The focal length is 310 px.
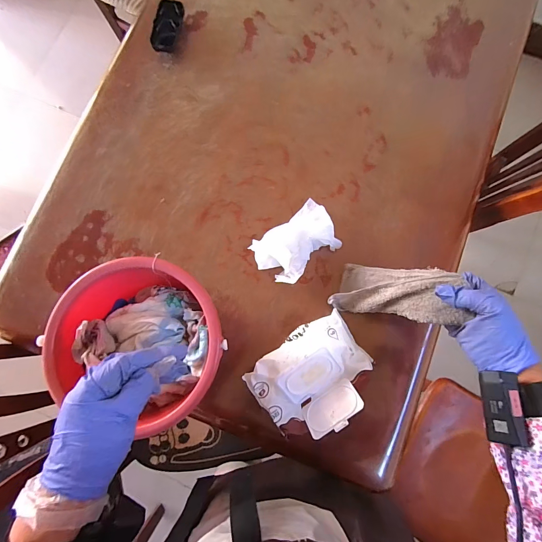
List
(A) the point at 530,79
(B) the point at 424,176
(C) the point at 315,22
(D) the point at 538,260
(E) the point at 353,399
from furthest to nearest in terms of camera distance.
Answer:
(A) the point at 530,79 > (D) the point at 538,260 > (C) the point at 315,22 > (B) the point at 424,176 > (E) the point at 353,399

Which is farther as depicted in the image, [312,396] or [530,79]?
[530,79]

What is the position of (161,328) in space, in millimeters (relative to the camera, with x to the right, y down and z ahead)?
(-142, 75, 402)

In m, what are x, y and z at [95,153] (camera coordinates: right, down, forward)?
(-0.331, -0.222, 0.589)

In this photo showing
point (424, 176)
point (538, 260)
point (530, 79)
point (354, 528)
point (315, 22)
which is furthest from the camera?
point (530, 79)

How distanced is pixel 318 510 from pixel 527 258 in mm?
1357

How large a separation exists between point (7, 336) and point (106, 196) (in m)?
0.31

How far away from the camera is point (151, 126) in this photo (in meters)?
0.61

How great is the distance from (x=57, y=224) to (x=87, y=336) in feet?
0.93

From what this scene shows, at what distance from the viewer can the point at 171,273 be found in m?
0.40

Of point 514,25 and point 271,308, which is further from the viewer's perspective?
point 514,25

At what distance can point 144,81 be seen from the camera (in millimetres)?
621

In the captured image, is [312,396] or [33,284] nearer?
[312,396]

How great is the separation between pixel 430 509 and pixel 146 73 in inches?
45.67

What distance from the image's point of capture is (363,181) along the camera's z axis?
1.902 feet

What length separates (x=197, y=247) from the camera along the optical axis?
57.3 cm

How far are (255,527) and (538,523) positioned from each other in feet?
0.89

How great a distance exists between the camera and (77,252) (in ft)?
1.90

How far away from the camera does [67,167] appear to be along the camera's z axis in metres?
0.59

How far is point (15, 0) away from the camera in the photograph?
4.905ft

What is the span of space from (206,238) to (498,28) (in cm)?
71.6

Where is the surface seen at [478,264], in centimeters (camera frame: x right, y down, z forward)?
(85.0, -2.8, 125.7)

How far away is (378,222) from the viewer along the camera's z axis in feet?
1.85
